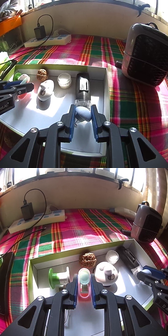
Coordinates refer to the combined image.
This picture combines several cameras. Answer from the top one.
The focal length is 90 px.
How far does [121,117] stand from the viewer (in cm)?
13.0

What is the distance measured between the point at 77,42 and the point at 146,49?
0.284m

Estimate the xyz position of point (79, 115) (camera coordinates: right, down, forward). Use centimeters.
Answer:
(-0.6, 3.9, 10.2)

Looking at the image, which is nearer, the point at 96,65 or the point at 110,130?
the point at 110,130

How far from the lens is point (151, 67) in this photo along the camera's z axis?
131 millimetres

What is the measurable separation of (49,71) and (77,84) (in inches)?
3.04

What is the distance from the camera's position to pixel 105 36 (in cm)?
39.0

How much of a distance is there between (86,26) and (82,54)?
227 millimetres

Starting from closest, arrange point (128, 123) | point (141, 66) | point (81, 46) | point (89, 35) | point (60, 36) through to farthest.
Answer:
point (128, 123), point (141, 66), point (81, 46), point (60, 36), point (89, 35)

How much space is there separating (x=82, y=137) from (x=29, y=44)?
0.456m

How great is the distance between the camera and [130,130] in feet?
0.203

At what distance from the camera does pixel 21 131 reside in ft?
0.346

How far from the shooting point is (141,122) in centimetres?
11.9

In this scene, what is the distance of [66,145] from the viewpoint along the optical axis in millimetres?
100

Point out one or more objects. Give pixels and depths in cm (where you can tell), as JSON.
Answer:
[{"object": "grey-and-black fan heater", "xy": [148, 53], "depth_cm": 11.9}, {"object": "white egg-shaped gadget", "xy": [45, 90], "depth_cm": 14.1}, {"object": "walnut", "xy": [42, 74], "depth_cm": 16.3}, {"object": "small clear jar", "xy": [64, 80]}, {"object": "shallow white box", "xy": [104, 81]}, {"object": "green-and-white spool", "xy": [18, 76], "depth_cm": 15.9}]

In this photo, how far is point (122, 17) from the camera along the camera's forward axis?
29.0 centimetres

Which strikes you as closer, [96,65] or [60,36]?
[96,65]

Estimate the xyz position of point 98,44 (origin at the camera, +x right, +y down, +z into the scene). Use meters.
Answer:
(0.061, -0.159, 0.320)
